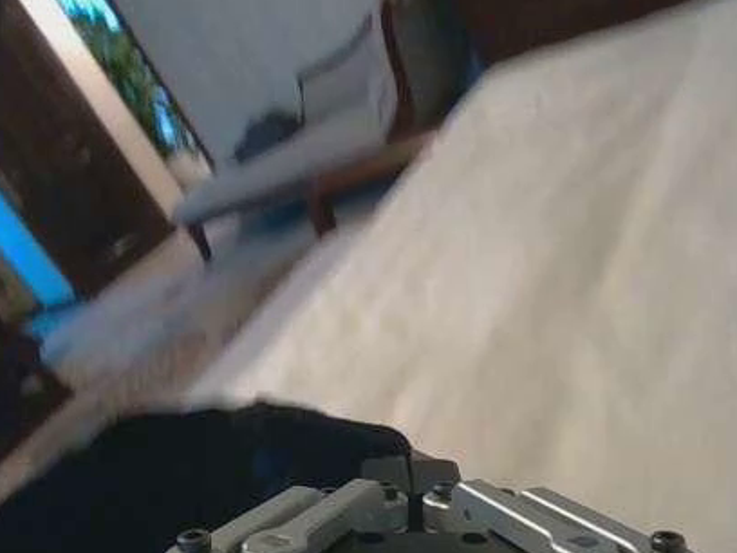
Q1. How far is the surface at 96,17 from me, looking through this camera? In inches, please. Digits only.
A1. 175.6

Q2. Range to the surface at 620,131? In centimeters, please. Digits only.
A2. 90.1

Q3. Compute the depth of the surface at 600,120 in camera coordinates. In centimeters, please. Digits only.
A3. 96.1

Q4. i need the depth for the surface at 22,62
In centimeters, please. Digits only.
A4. 457.5

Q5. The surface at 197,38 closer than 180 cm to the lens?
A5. Nope

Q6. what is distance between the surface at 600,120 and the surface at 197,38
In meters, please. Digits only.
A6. 3.554

